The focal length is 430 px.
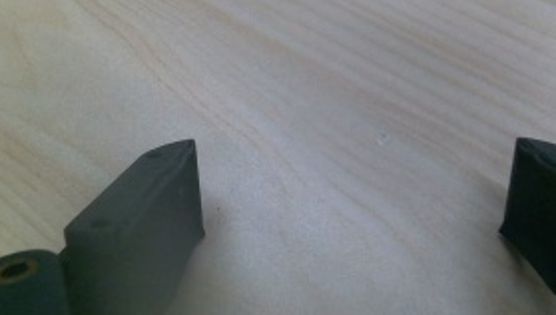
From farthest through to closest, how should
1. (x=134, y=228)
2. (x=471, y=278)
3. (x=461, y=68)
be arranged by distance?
(x=461, y=68), (x=471, y=278), (x=134, y=228)

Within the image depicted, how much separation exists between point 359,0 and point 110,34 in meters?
0.080

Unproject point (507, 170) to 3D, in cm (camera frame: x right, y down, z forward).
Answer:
(5.9, 0.3, 10.7)

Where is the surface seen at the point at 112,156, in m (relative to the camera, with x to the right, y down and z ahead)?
(-0.043, 0.000, 0.118)

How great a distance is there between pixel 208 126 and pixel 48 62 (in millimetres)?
56

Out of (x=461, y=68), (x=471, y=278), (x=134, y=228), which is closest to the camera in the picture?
(x=134, y=228)

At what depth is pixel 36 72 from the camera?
133mm

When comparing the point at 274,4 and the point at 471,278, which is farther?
the point at 274,4

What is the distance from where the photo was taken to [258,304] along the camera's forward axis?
98mm

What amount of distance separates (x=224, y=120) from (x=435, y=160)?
0.058 meters

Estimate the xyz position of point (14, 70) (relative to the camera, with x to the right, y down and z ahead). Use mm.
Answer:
(-78, -26, 134)

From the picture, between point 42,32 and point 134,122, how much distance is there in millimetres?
49

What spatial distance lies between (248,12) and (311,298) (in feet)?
0.293

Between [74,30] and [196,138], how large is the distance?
2.31 inches

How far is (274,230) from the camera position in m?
0.105

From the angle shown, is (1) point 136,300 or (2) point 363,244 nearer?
(1) point 136,300

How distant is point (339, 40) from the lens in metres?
0.130

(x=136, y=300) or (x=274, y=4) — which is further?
(x=274, y=4)

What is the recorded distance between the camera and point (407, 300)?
0.095 metres

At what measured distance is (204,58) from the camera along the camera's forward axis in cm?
13.1

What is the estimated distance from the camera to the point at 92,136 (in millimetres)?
121

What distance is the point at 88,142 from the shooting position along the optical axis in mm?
121

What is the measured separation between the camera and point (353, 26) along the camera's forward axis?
13.2cm
